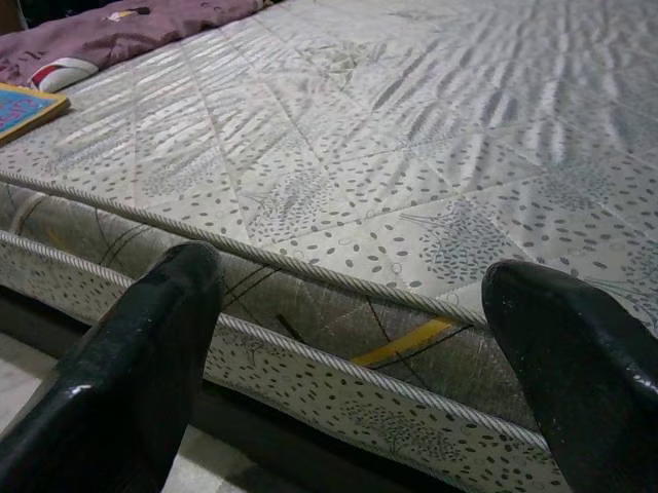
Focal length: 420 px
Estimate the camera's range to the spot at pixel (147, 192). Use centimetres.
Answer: 42.8 cm
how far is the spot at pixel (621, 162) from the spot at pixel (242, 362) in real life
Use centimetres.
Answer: 42.4 cm
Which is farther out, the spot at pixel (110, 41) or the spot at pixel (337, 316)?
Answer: the spot at pixel (110, 41)
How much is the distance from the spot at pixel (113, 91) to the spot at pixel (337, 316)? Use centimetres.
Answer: 58.4 cm
